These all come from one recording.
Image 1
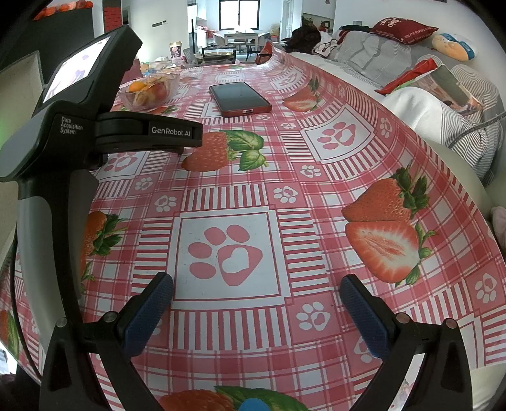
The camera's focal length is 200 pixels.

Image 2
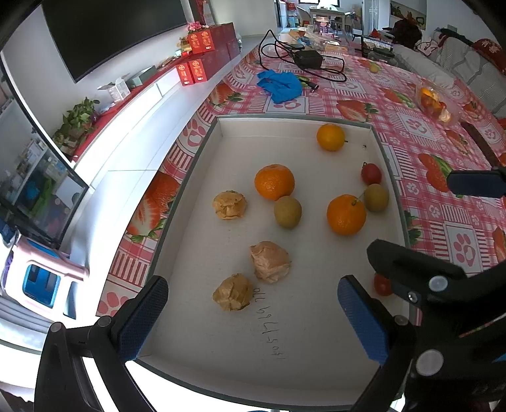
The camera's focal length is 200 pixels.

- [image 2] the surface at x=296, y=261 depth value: 16.5 cm
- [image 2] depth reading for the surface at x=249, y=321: 14.1 cm
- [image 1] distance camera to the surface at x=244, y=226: 13.9 cm
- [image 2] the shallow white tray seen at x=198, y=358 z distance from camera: 12.7 cm
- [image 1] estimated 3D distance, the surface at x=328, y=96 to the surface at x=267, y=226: 21.5 cm
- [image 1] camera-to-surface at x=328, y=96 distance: 23.5 cm
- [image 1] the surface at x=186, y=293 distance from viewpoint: 10.6 cm
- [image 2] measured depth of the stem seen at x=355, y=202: 15.3 cm
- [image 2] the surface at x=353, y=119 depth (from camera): 27.9 cm
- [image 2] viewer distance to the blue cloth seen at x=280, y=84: 35.0 cm
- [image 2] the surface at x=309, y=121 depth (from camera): 23.5 cm
